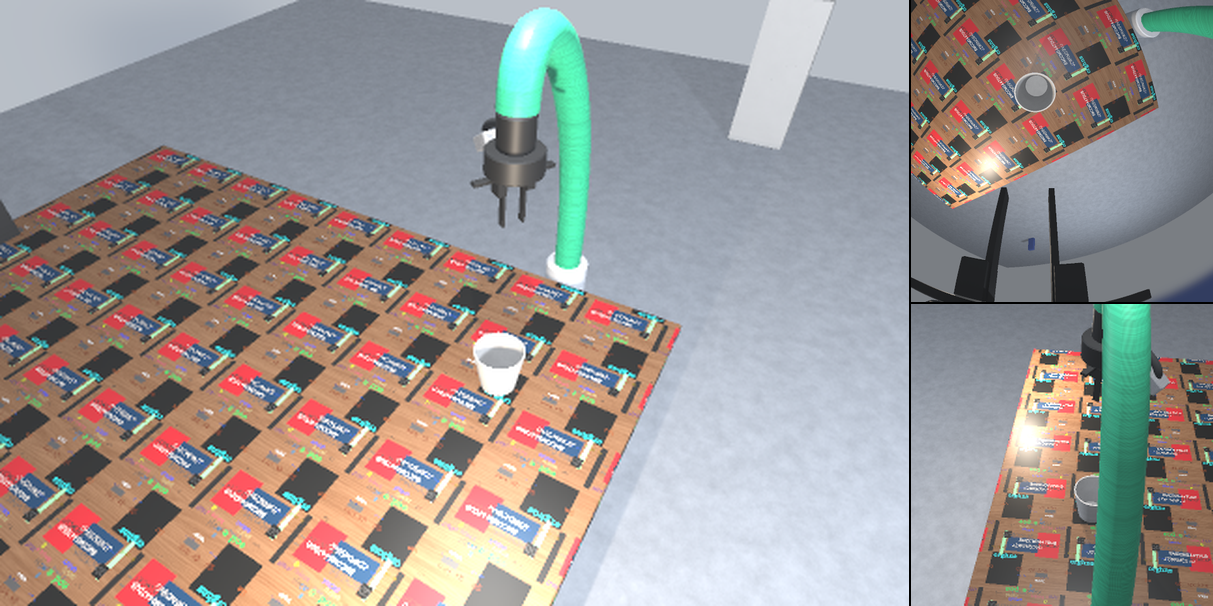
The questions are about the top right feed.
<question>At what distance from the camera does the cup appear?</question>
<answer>Along the camera's viewing axis, the cup is 39.9 cm out.</answer>
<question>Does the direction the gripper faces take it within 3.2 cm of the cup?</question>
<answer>Yep</answer>
